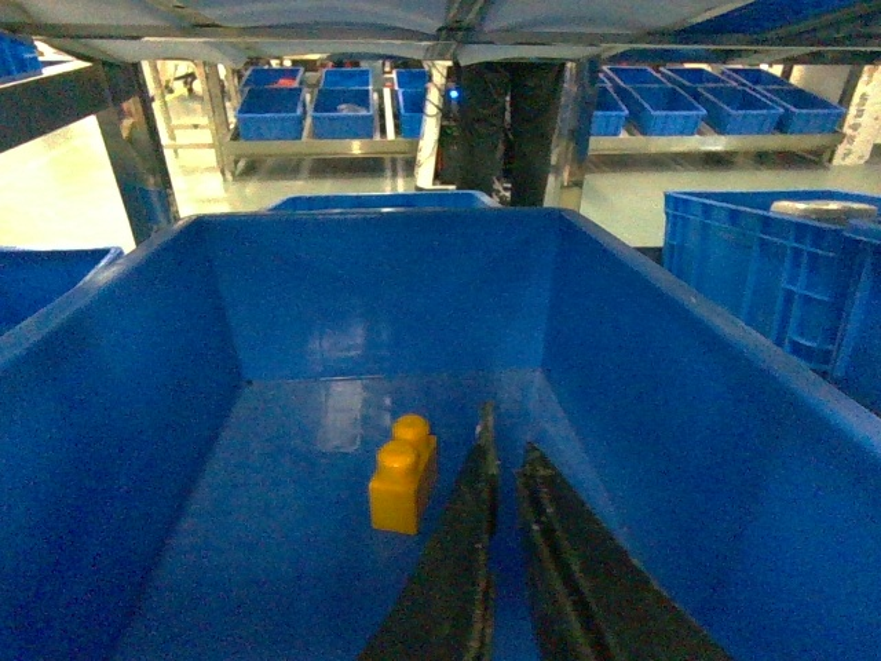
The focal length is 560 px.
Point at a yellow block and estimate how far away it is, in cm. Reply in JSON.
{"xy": [405, 475], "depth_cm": 36.1}
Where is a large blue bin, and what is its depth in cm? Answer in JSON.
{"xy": [124, 496], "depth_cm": 32.0}
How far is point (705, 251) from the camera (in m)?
0.83
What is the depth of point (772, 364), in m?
0.24
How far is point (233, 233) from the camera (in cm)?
50.8
